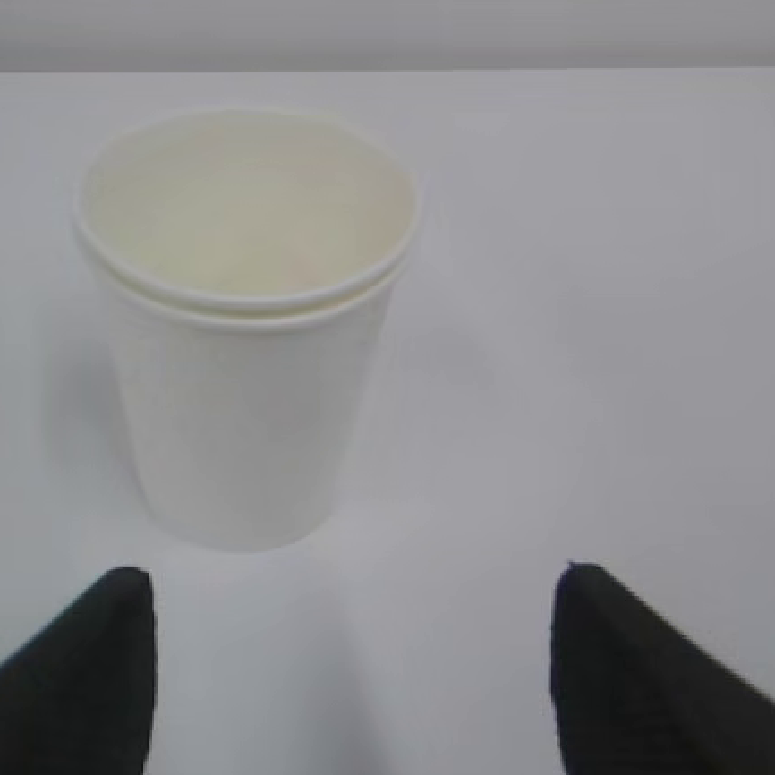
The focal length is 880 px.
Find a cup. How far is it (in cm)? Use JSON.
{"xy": [240, 410], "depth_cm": 16.7}
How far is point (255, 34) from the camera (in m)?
0.422
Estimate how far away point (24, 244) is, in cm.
30.3
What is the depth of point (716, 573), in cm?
23.1
